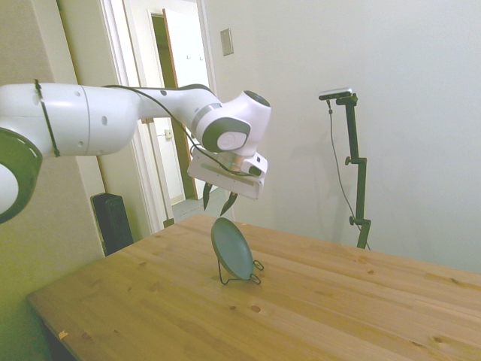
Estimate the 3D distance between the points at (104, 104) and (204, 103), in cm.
21.7
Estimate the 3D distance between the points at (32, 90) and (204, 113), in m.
0.285
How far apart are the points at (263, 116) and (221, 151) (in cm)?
11.9
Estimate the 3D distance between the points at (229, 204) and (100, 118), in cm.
43.5
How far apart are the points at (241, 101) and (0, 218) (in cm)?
44.2
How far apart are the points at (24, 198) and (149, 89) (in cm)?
31.4
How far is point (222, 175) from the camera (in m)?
0.745
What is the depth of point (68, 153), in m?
0.444
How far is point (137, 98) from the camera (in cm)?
53.5
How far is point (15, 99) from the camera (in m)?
0.378
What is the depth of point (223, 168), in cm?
72.2
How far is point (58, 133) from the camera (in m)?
0.406
